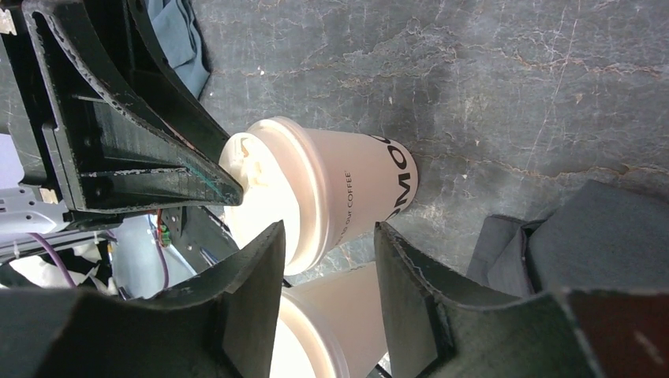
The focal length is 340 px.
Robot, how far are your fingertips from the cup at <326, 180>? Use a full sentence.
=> The separation between the fingertips and the cup at <326, 180> measures 0.027 m.
